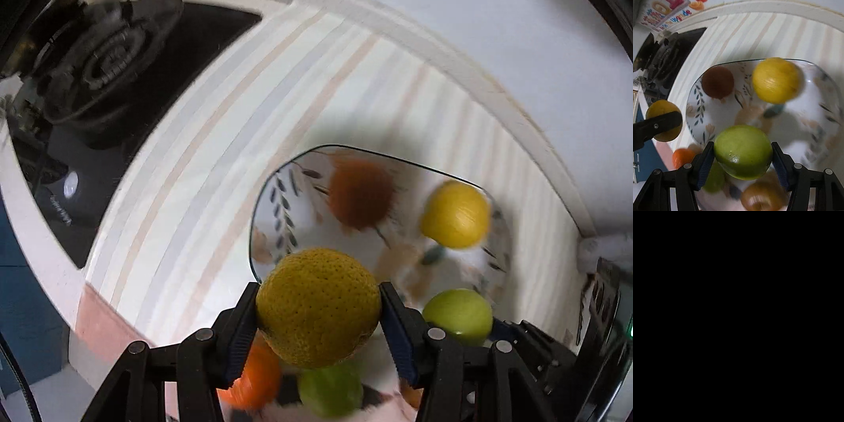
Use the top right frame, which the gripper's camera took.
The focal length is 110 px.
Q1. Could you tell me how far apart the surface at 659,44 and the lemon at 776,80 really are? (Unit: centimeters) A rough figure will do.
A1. 89 centimeters.

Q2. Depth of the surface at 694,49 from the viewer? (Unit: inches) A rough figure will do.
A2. 13 inches.

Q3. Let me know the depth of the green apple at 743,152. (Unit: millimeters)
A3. 82 millimeters.

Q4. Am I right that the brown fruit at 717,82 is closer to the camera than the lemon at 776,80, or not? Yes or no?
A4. No.

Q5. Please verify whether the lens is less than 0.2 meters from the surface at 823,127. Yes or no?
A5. Yes.

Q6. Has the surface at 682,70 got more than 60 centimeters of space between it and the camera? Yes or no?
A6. No.

